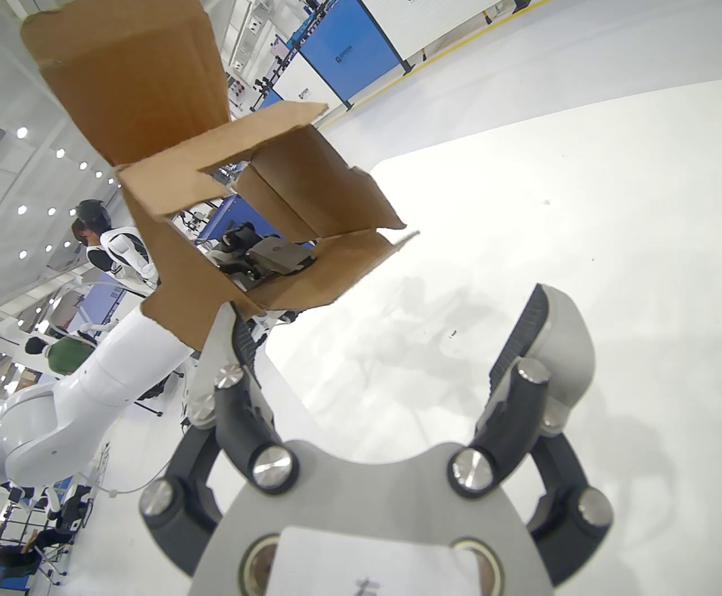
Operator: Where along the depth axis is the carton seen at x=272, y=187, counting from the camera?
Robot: 19.7 cm, roughly.
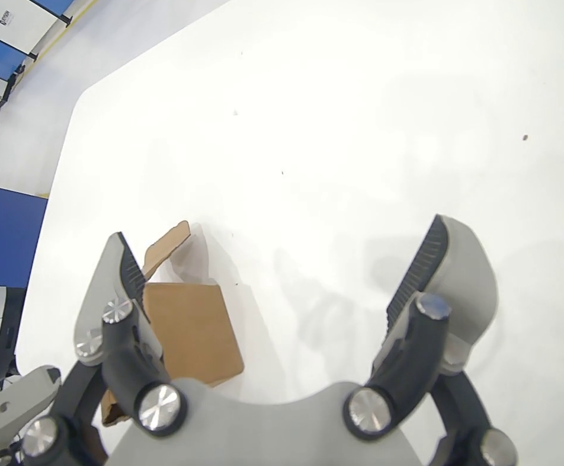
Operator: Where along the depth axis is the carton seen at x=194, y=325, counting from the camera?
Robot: 22.9 cm, roughly.
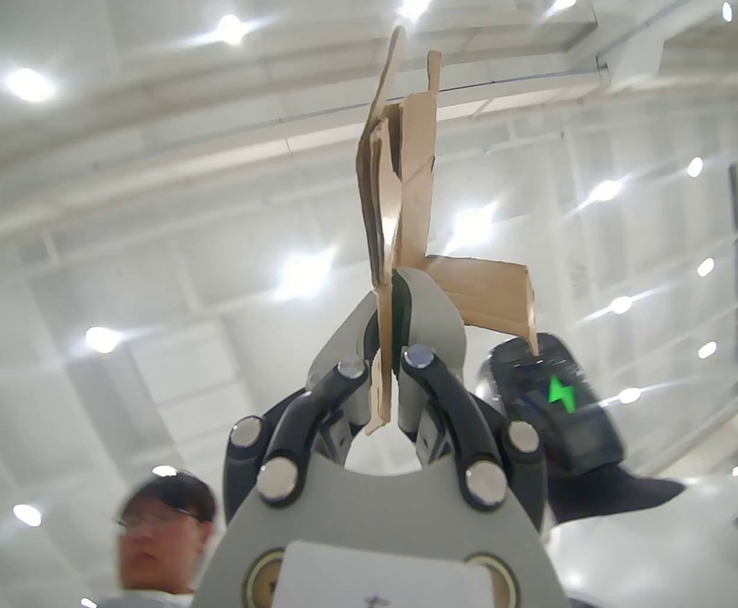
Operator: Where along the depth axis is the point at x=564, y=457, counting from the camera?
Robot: 37.4 cm, roughly.
